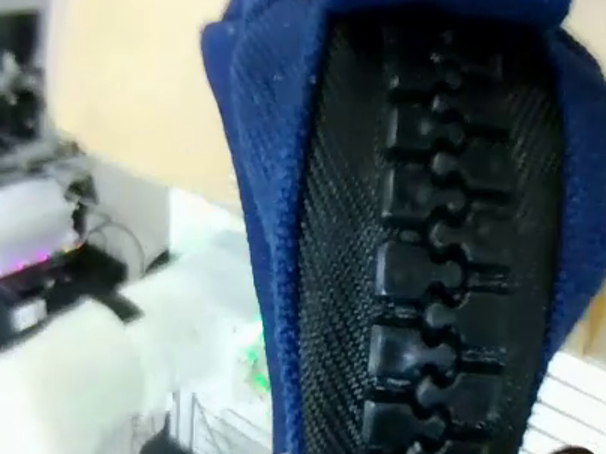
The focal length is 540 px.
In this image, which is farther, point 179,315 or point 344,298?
point 179,315

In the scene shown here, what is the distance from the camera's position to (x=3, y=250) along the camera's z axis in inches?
72.68

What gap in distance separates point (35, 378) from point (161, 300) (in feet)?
0.515

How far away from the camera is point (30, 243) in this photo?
1.913 metres

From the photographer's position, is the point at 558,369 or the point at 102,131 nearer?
the point at 102,131

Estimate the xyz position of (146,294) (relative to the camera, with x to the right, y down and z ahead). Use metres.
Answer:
(-0.145, 0.060, 0.490)

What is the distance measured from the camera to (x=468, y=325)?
60 millimetres

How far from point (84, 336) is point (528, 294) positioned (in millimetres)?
416

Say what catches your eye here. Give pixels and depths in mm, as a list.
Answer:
- pouch [423, 213]: 59 mm

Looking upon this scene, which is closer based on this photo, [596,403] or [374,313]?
[374,313]

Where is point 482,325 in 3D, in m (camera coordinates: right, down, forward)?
(0.021, 0.011, 0.060)

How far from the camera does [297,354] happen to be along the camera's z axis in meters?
0.067

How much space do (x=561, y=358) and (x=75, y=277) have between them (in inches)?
70.37

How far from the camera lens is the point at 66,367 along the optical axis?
1.236ft

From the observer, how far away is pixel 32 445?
313mm

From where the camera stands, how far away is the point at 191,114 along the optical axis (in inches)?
11.84

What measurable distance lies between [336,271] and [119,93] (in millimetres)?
308

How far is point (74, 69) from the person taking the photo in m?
0.358
